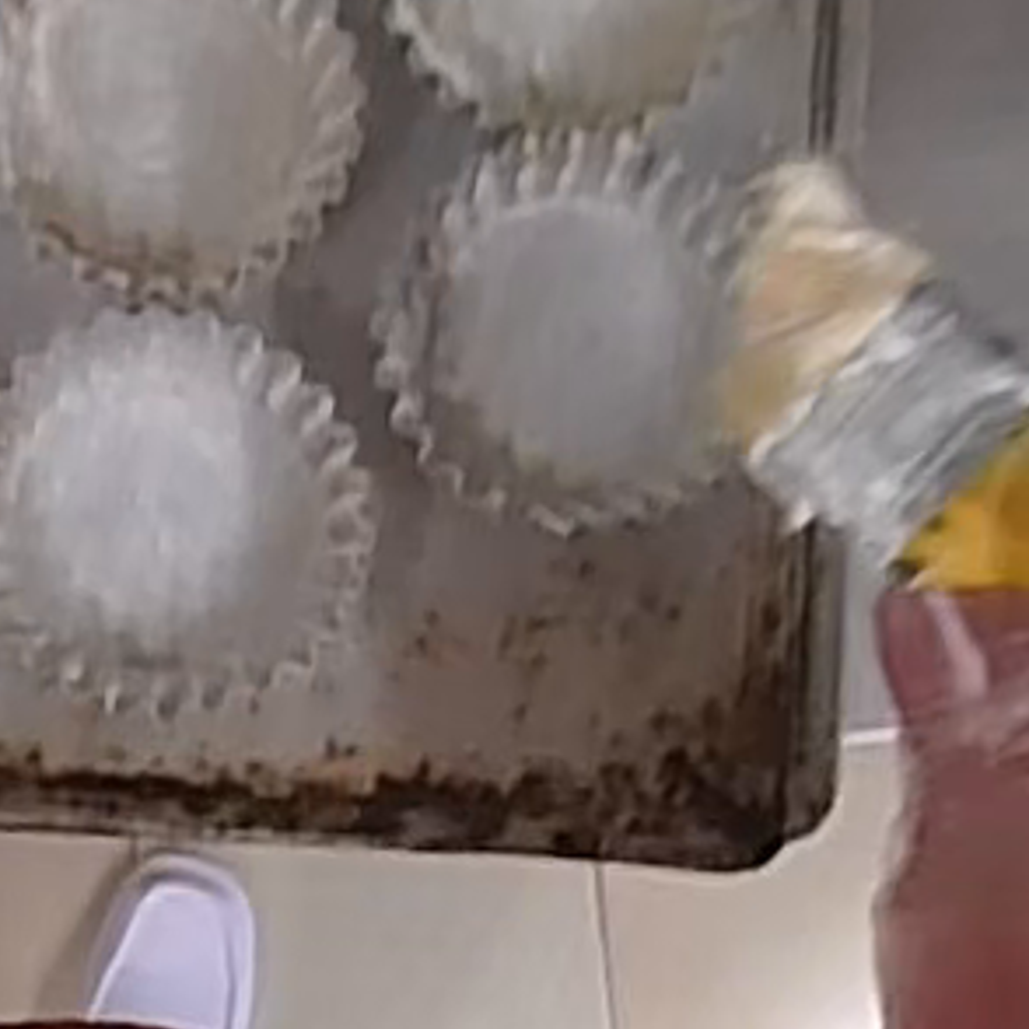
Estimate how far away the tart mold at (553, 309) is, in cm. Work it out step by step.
Edge pixels: (553, 132), (555, 534)
Real size ≈ 10.0 cm
Size in pixels = √((555 − 553)² + (534 − 132)²) = 402 px
Focal length ≈ 2110 px
Depth = focal length × real size ÷ size in pixels = 2110 × 10.0 ÷ 402 = 52.5 cm
